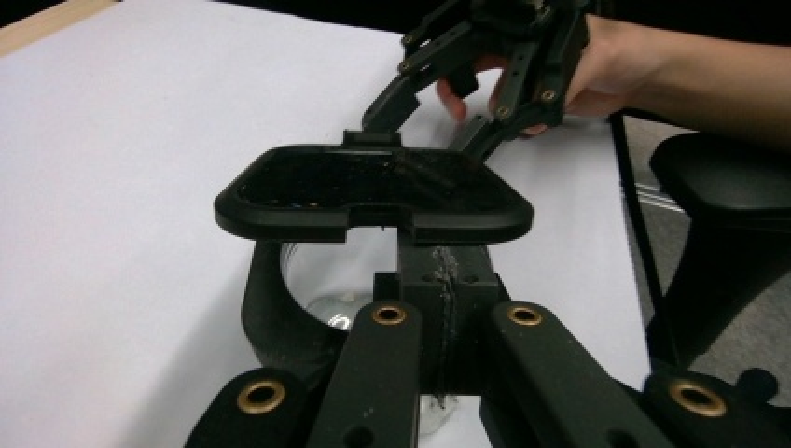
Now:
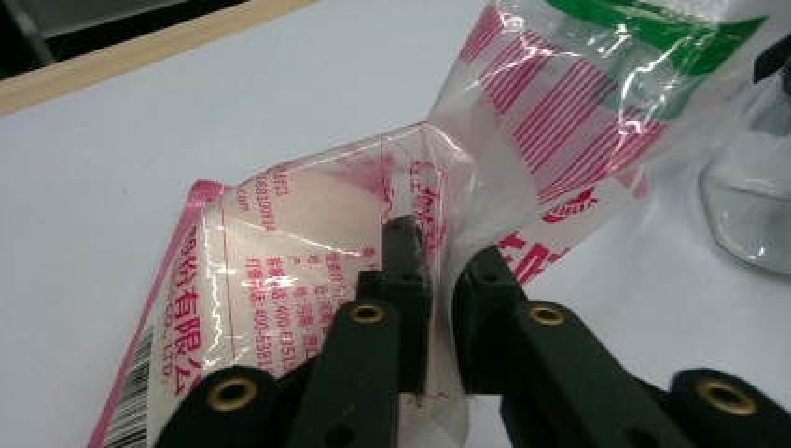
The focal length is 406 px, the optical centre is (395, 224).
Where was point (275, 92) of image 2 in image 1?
out of view
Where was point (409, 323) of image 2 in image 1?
on the gripper
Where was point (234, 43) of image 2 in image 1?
out of view
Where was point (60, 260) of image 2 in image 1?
out of view
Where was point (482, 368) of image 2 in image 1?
on the gripper
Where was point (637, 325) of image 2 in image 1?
out of view
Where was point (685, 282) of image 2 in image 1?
out of view
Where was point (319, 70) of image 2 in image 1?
out of view
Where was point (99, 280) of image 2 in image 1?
out of view
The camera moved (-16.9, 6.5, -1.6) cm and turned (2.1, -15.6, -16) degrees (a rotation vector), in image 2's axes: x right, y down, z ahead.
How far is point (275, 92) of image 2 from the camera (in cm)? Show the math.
In image 1: out of view, so can't triangulate
Depth: about 27.2 cm
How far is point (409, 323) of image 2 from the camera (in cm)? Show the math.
In image 1: it moves with the camera, so can't triangulate
Depth: about 7.8 cm
